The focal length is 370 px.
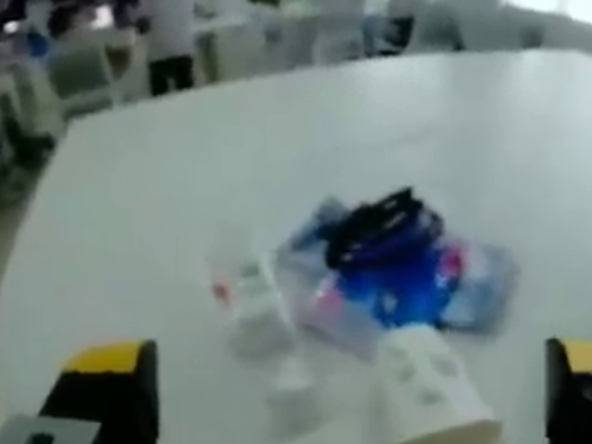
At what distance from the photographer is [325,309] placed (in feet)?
0.912

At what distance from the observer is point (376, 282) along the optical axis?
28.6 cm

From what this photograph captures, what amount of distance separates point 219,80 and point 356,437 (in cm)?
316.4

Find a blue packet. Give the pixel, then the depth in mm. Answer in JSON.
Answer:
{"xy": [402, 277], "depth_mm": 300}

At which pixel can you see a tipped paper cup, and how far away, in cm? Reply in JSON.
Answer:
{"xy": [429, 402], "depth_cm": 17.3}

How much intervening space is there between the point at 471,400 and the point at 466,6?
3.451 m

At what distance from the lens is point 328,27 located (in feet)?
7.673

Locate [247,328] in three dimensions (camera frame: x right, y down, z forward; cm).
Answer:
(-3.4, 7.3, 25.0)

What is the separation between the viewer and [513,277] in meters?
0.312

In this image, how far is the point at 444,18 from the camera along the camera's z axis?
197.5 centimetres

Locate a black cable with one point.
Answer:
(377, 233)

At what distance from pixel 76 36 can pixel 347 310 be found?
7.966 ft

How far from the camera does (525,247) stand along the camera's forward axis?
343 mm

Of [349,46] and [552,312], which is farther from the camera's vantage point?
[349,46]

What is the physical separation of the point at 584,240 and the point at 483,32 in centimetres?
144.6

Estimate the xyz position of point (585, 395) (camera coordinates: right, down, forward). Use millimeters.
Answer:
(69, 46, 64)

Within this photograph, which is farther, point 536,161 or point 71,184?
point 71,184

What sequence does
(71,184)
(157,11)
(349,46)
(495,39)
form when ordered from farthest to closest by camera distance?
1. (349,46)
2. (157,11)
3. (495,39)
4. (71,184)

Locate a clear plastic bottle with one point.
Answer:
(252,303)

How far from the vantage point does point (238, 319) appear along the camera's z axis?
0.249 m

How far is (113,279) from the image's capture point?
0.367 m
